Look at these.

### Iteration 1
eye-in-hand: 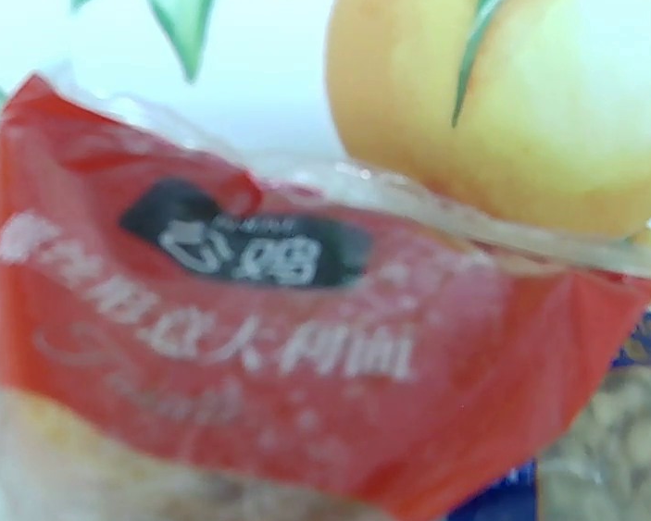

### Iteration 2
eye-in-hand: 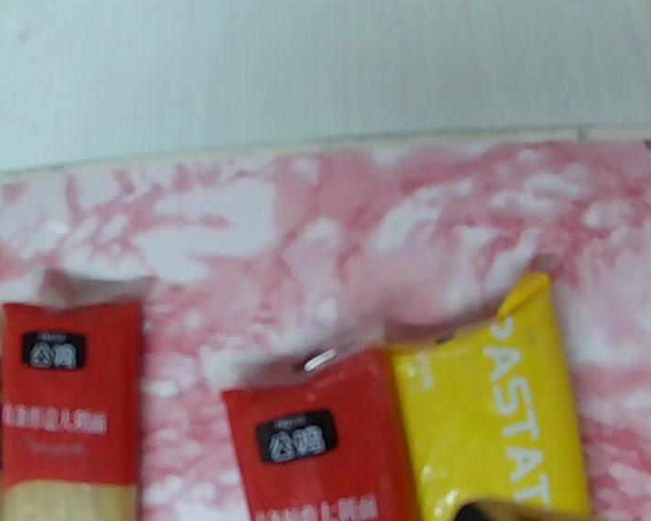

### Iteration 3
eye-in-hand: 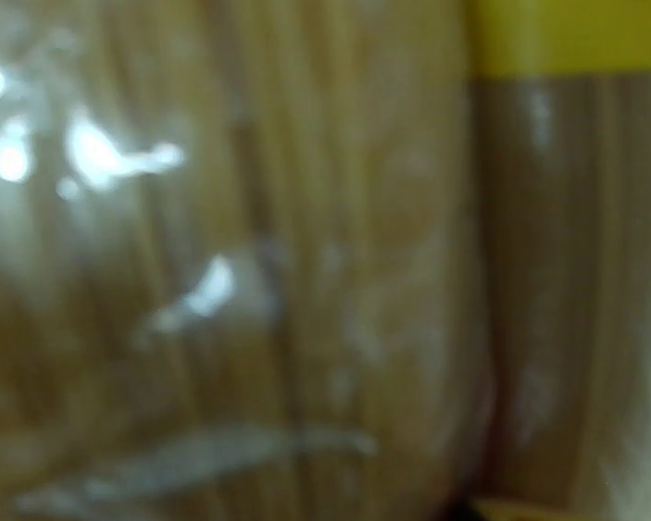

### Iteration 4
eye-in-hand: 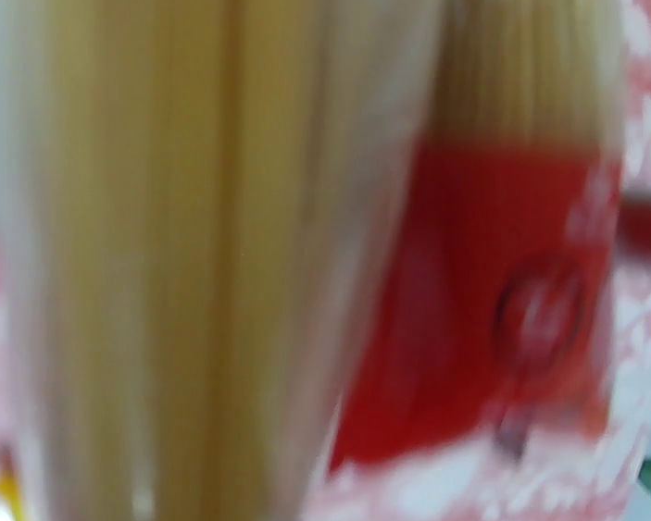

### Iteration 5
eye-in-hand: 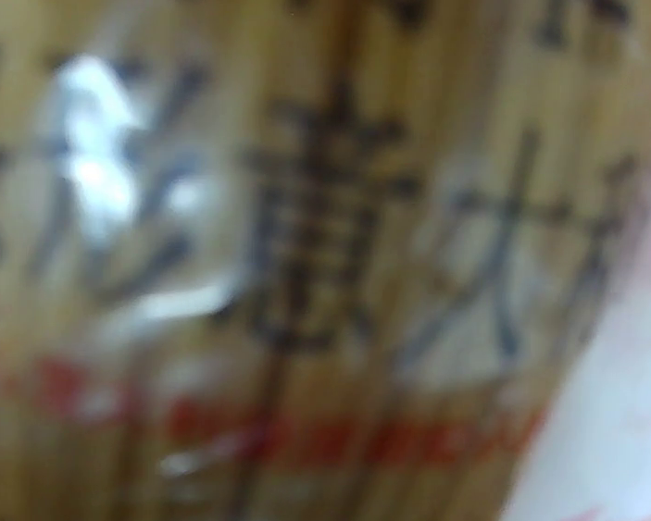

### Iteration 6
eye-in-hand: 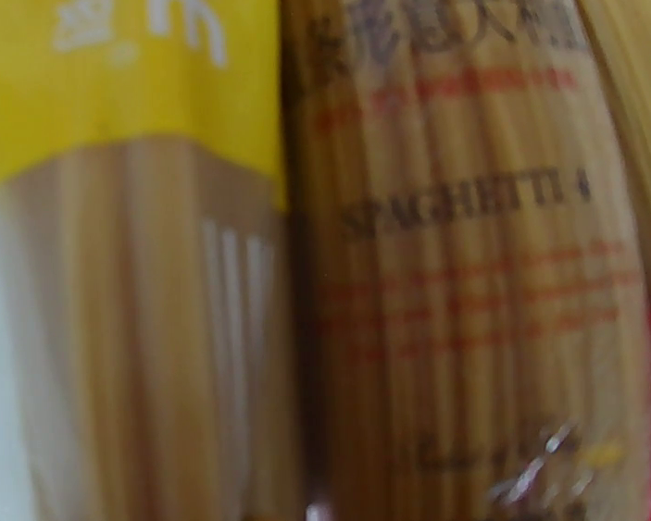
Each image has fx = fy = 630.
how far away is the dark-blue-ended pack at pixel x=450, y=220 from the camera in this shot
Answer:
9.9 centimeters
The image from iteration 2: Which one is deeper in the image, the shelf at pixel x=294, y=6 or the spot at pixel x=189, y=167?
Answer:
the spot at pixel x=189, y=167
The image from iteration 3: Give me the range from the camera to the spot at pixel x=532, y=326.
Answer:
7.9 centimeters
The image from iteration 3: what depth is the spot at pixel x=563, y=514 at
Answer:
8.7 centimeters
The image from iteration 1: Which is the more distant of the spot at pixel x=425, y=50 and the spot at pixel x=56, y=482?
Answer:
the spot at pixel x=425, y=50
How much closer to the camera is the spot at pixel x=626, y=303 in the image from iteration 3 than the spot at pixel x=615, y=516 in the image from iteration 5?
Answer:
3.5 centimeters
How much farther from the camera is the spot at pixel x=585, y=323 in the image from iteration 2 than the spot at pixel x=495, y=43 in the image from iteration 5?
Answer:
23.1 centimeters
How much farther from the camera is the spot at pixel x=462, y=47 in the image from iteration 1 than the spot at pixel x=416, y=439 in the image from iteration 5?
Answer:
34.2 centimeters
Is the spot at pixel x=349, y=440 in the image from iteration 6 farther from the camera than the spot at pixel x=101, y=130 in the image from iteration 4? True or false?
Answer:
true
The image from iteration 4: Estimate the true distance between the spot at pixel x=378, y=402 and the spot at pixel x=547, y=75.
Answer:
7.4 centimeters
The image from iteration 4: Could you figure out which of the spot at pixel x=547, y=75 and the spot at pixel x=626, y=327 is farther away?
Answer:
the spot at pixel x=626, y=327
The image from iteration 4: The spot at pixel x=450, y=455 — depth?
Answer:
26.9 centimeters
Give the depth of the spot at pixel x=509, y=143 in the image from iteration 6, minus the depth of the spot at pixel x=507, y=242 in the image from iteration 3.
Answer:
2.5 centimeters
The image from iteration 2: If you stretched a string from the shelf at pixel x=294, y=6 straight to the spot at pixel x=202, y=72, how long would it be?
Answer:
5.4 centimeters
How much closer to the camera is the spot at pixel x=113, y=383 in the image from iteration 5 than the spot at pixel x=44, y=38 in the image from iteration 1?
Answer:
38.1 centimeters
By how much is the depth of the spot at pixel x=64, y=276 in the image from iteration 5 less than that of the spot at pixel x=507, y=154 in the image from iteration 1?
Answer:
39.9 centimeters
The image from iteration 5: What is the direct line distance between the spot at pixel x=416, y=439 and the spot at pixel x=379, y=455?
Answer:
0.4 centimeters
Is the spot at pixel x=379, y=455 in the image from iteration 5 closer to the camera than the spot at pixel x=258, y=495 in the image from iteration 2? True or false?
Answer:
true
